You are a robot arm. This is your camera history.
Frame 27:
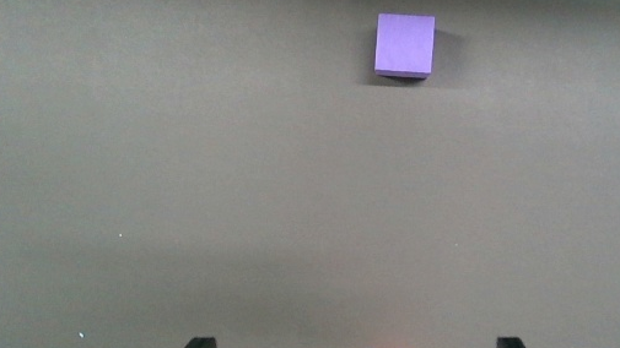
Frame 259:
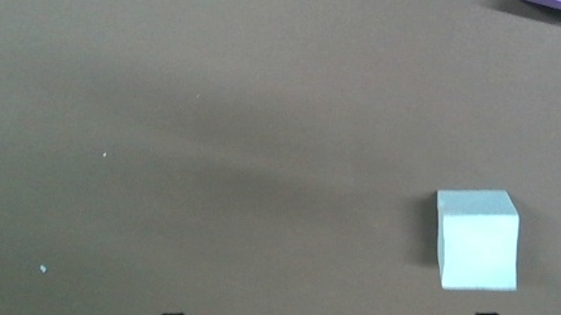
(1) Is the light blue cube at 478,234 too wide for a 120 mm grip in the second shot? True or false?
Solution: False.
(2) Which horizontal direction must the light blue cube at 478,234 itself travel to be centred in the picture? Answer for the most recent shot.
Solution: Left.
